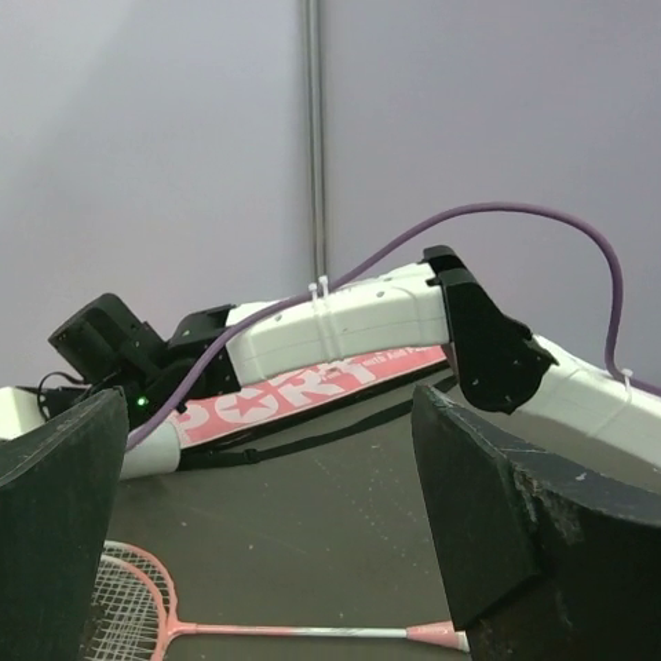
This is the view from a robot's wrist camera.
if the hand moves 1 centimeter straight ahead, does it still fall short of the rackets at (270, 631)
(yes/no)
Yes

